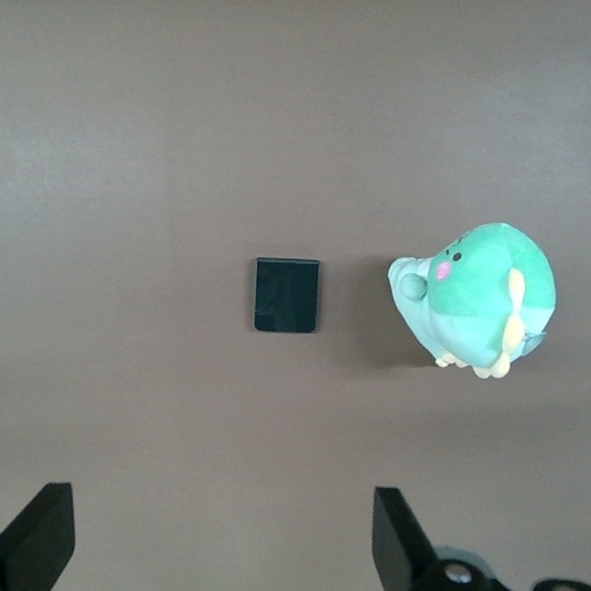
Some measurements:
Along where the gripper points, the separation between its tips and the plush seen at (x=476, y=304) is 10.2 inches.
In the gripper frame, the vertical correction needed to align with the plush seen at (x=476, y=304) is 1.5 inches up.
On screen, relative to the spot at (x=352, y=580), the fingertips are higher.
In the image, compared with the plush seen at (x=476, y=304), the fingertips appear lower.
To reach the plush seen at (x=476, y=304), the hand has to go right.
